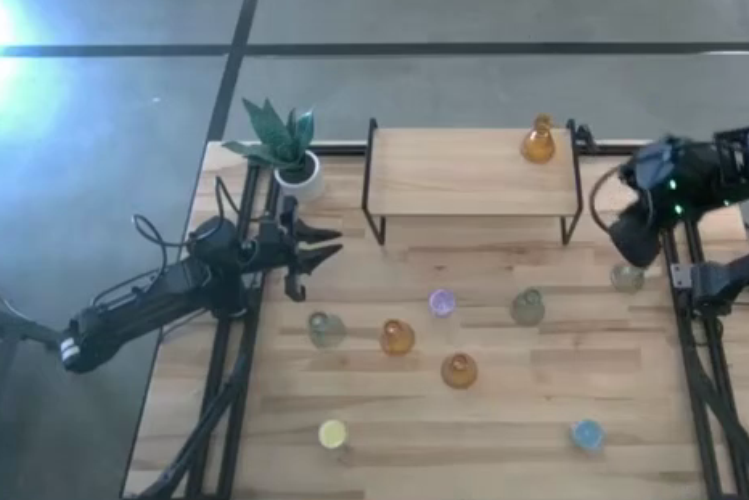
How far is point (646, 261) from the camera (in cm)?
66.2
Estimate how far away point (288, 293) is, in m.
0.835
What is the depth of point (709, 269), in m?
0.899
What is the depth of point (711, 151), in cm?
57.2
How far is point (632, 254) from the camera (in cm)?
66.6
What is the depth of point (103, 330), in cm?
83.9
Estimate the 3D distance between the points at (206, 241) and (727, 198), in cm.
73.8
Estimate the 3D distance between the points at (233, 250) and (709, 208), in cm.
70.1
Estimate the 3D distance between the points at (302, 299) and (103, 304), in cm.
32.3
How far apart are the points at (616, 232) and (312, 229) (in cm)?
51.5
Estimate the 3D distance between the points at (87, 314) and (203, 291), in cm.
18.2
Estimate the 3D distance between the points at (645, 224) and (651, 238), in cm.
2.0
